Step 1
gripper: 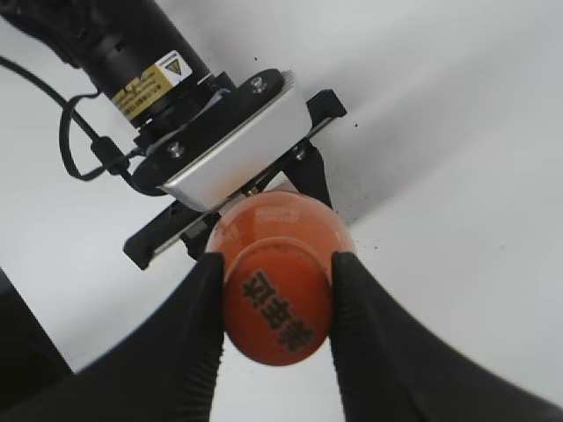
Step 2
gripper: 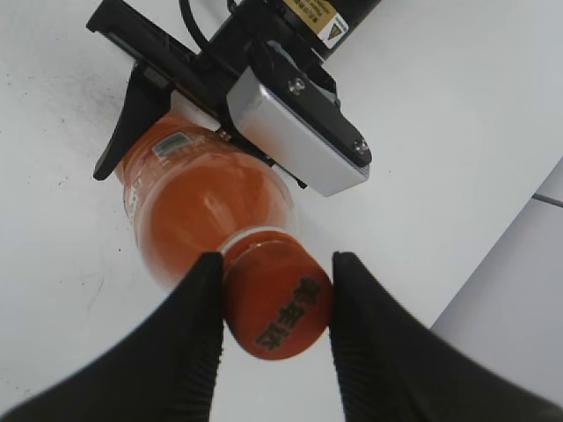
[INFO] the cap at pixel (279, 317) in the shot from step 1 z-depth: 4.1 inches.
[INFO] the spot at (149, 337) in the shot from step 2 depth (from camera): 3.1 inches.
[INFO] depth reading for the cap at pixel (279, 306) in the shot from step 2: 4.2 inches.
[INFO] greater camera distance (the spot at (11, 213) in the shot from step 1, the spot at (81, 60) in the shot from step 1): The spot at (11, 213) in the shot from step 1.
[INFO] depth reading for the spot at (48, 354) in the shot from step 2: 12.7 inches.
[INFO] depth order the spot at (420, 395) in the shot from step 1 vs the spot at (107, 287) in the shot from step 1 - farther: The spot at (107, 287) in the shot from step 1.
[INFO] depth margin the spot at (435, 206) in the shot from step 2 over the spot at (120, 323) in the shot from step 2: 3.7 inches.
